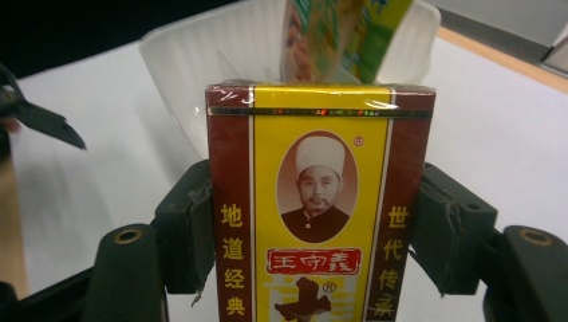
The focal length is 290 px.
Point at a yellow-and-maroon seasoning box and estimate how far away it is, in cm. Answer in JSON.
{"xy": [318, 145], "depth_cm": 7.6}
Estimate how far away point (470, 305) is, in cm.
18.9
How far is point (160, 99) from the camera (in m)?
0.34
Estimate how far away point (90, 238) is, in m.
0.24
